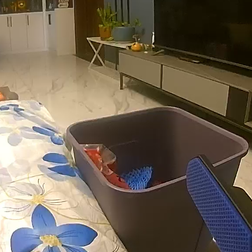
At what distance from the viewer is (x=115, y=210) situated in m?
0.307

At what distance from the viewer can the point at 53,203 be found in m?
0.310

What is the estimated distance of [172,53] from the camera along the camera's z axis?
2.421m

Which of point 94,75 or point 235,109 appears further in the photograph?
point 94,75

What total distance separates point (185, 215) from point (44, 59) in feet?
13.574

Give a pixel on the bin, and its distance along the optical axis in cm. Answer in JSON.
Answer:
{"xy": [164, 172], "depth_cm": 57.3}

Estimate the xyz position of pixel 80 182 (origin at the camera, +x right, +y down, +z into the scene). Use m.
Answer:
(-0.060, 0.077, 0.362)

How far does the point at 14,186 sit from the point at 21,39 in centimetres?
492.2

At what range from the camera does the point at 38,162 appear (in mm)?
378

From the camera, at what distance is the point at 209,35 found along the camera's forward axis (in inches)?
73.42

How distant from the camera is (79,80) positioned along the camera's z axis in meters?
2.971

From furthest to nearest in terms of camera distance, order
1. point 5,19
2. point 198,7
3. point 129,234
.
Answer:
point 5,19, point 198,7, point 129,234

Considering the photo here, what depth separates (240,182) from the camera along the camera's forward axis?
3.951 feet

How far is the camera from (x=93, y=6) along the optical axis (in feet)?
12.356

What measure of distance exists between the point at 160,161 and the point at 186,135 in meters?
0.082

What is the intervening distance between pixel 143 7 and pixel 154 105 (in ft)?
3.812

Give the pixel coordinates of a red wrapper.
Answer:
[100, 161]

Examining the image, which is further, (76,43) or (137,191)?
(76,43)

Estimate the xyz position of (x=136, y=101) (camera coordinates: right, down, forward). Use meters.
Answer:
(0.093, -0.206, 2.324)
